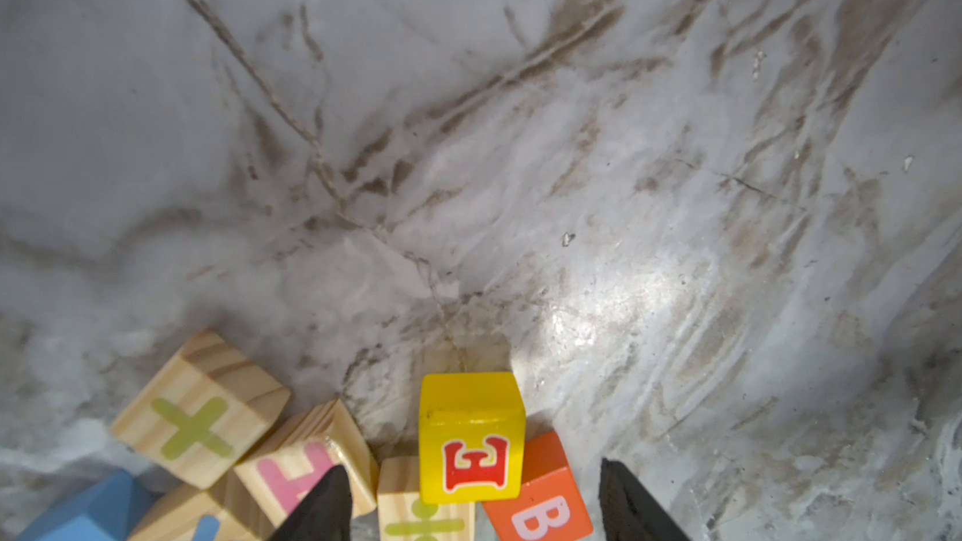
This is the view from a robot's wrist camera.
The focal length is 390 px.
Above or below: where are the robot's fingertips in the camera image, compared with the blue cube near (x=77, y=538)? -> Above.
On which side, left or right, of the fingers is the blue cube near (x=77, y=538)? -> Left.
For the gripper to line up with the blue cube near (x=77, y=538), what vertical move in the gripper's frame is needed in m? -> Down 0.024 m.
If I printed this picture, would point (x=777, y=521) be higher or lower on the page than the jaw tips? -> Lower.
